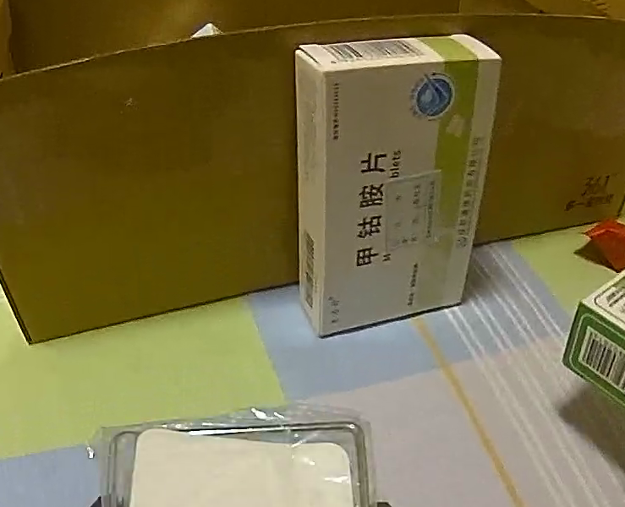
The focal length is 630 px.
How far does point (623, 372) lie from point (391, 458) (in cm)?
9.1

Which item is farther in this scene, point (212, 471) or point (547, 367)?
point (547, 367)

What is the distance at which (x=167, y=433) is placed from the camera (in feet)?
0.466

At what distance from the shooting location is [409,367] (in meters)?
0.258

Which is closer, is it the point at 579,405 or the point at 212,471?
the point at 212,471

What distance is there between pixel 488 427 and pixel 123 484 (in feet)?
0.511

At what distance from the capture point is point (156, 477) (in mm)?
131

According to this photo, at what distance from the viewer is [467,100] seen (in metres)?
0.222

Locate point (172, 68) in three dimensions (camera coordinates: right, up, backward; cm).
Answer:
(-4.6, 6.4, -20.4)

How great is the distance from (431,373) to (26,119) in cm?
18.4

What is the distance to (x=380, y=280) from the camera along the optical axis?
10.23 inches

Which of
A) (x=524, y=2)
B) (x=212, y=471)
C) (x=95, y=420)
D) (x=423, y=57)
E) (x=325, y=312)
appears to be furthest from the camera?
(x=524, y=2)

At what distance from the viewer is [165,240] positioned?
25.0 centimetres

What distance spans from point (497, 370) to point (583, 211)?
0.127 meters

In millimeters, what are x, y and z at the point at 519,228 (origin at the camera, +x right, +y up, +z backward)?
(109, 16, -321)

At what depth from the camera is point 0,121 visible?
193 millimetres

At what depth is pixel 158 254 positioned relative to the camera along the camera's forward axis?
253mm

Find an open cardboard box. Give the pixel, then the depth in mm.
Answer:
(177,160), 228 mm
